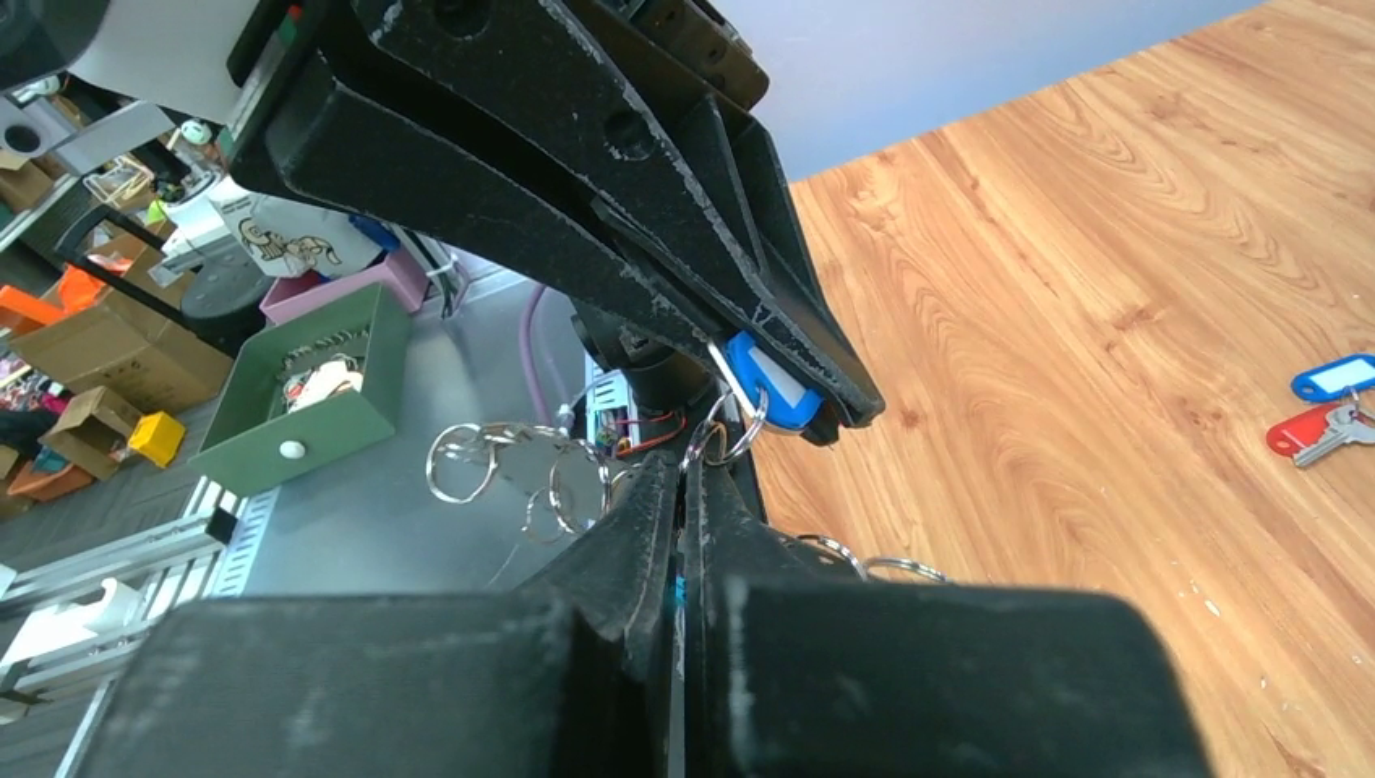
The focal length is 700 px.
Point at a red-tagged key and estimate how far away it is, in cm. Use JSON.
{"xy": [1296, 433], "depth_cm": 38.9}
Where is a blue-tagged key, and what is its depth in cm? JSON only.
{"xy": [1343, 376], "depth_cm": 39.8}
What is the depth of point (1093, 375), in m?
0.461
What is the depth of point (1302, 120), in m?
0.542
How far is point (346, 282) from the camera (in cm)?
78.3
